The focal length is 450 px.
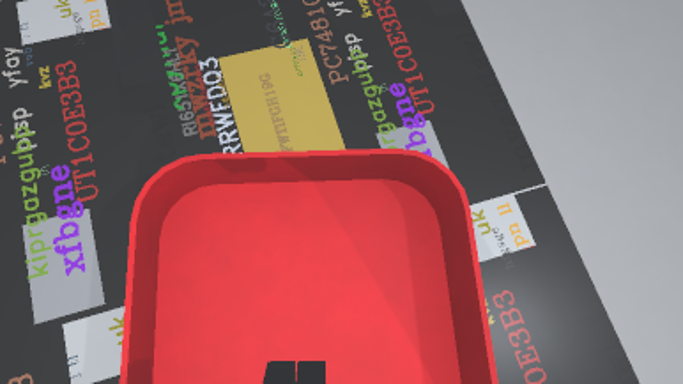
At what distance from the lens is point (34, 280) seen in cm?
30.3

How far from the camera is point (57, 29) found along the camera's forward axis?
36.4 centimetres

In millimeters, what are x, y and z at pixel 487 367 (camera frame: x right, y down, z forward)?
(85, 104, 271)

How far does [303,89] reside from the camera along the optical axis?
372 millimetres

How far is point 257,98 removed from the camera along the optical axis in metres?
0.36

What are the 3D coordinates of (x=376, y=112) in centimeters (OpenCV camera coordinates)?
(2.7, -6.5, 37.3)

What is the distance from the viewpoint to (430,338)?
31.9 centimetres

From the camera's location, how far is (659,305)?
1217 mm

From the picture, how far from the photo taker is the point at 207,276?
31.4 centimetres

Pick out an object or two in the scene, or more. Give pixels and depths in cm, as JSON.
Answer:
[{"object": "bin", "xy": [306, 291], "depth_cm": 31.9}]

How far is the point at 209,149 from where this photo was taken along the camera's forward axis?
1.137 feet
